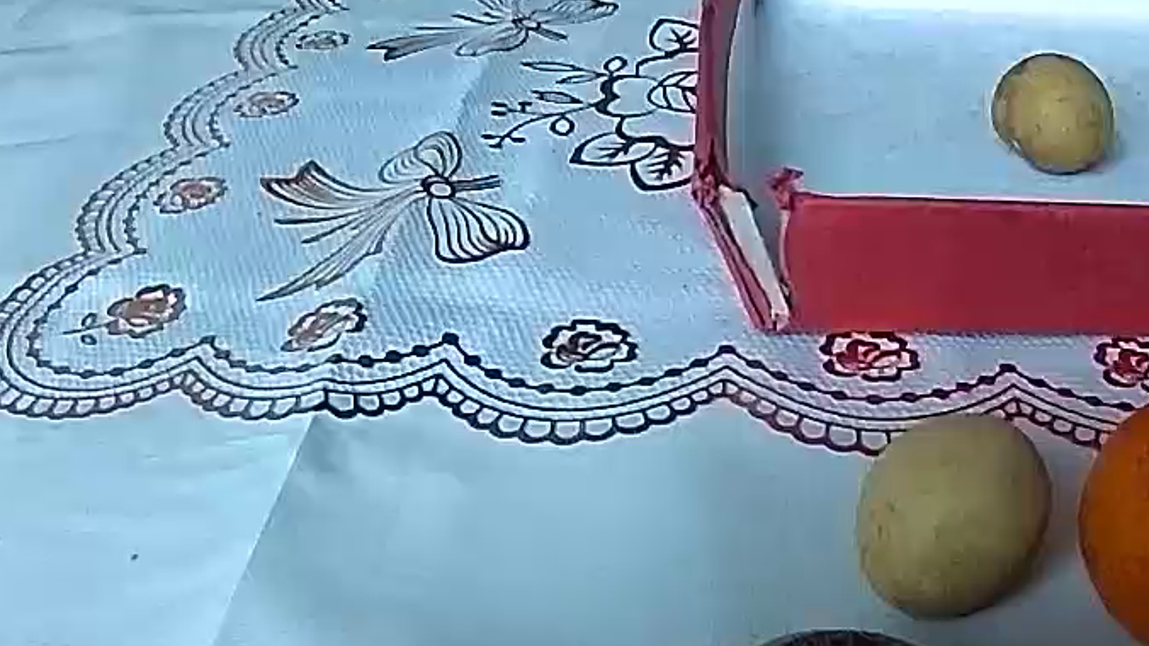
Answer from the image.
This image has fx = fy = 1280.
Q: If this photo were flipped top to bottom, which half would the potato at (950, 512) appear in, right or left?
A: right
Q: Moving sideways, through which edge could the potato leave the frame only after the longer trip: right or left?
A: left
